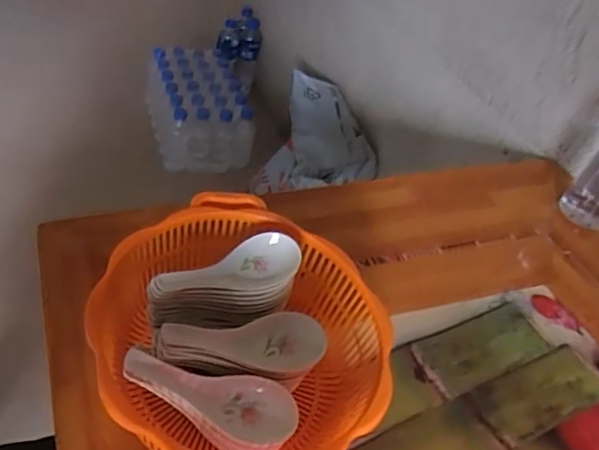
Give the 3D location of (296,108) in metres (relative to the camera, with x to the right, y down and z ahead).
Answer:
(-0.011, -0.251, 1.164)

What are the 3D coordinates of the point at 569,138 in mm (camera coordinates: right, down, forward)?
(345, -118, 782)

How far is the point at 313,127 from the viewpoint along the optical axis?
3.834 feet

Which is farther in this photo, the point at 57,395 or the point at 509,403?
the point at 509,403

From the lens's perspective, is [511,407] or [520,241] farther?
[520,241]

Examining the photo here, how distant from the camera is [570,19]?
74.6cm

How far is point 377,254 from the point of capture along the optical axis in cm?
60.4

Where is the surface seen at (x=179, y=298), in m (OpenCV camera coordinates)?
(-0.091, 0.054, 0.403)

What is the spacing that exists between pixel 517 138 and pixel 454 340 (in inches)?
16.68

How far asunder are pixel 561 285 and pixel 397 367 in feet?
0.760

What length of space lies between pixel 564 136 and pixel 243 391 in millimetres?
591

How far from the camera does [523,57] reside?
817mm

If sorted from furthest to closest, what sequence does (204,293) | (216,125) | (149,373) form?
1. (216,125)
2. (204,293)
3. (149,373)

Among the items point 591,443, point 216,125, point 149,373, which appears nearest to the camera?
point 149,373

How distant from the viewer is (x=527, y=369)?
1.791 ft

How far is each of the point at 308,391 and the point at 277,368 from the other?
6.8 centimetres

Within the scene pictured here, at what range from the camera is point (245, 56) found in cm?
158.2

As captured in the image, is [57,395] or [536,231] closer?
[57,395]

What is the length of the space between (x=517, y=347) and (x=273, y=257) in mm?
257

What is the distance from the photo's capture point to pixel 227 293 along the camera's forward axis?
1.393 feet

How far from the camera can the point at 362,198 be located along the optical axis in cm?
65.6

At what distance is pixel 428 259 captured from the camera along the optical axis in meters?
0.617

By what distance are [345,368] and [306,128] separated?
766mm
